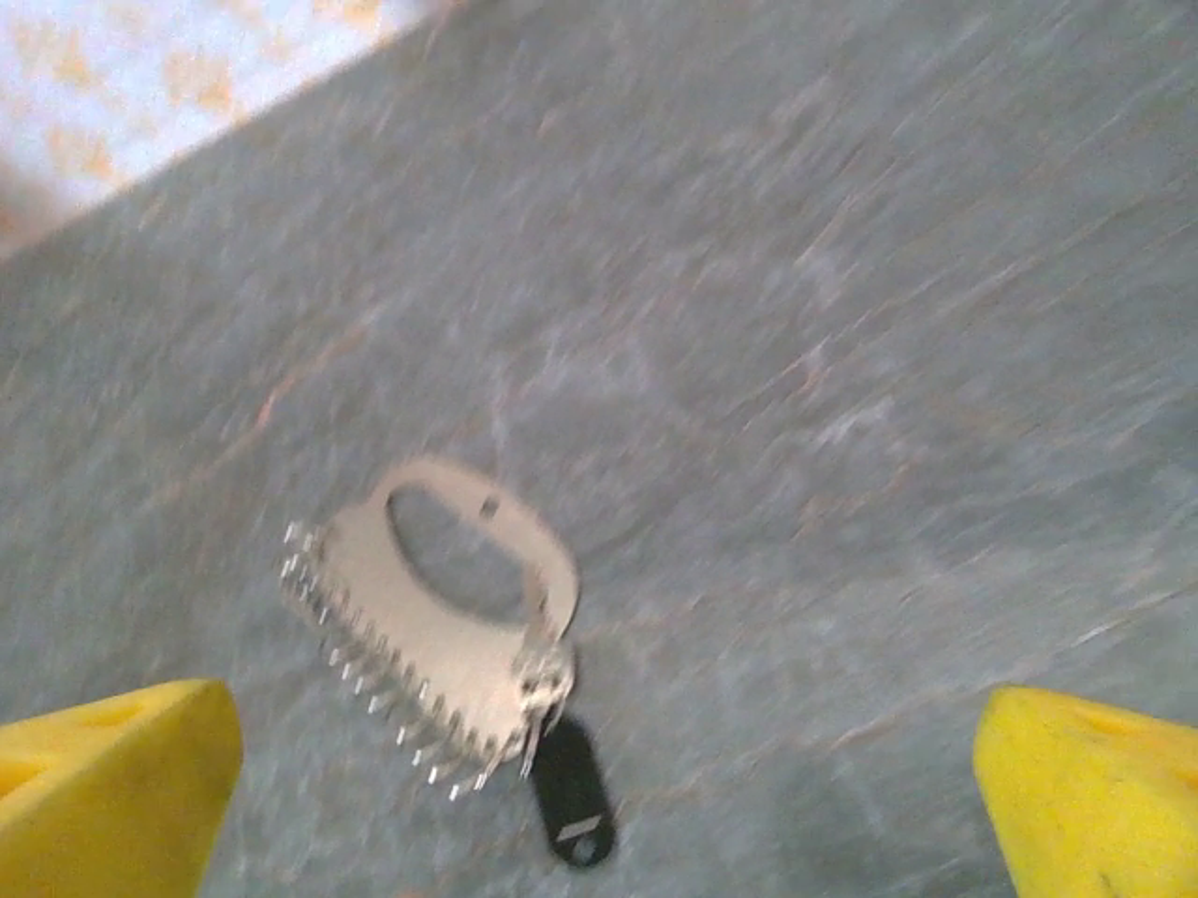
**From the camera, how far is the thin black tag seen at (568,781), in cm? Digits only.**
24

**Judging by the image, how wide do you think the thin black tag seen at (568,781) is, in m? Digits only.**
0.02

